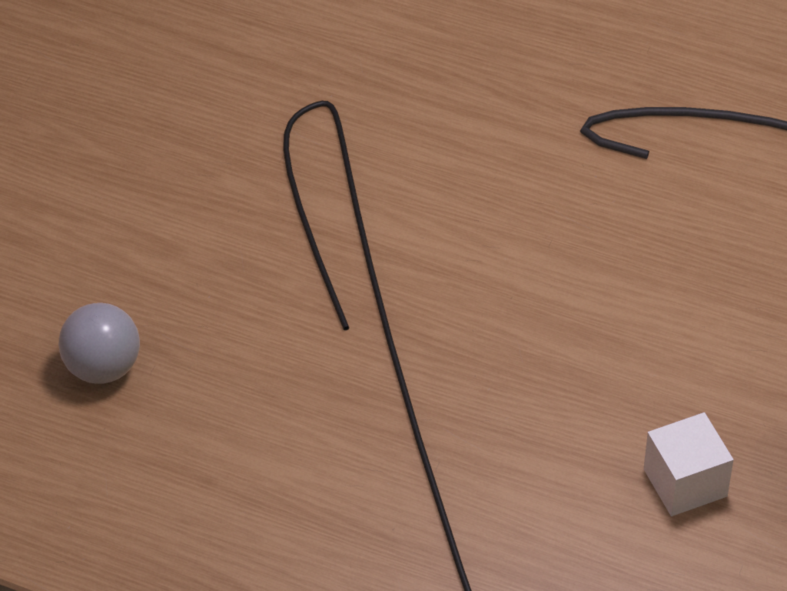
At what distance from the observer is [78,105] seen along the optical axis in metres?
1.461

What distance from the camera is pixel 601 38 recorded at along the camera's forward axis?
58.74 inches

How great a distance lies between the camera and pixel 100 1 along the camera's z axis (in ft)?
4.972

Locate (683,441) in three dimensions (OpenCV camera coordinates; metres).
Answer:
(0.145, 0.073, 1.265)

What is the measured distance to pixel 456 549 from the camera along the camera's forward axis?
1260 millimetres

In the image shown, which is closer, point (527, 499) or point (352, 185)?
point (527, 499)

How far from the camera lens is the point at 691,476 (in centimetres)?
125.4

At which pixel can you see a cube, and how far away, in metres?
[688,464], 1.256 metres

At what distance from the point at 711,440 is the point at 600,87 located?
282mm

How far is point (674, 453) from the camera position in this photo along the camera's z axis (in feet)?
4.135

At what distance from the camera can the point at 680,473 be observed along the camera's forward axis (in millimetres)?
1253

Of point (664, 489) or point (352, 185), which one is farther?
point (352, 185)

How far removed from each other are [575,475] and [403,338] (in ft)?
0.413

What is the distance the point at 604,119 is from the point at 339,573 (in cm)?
34.0

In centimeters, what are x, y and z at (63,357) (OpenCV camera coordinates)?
(-17.2, 3.2, 131.3)

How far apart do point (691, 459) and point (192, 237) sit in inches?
12.41

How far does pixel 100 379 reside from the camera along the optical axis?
51.68 inches
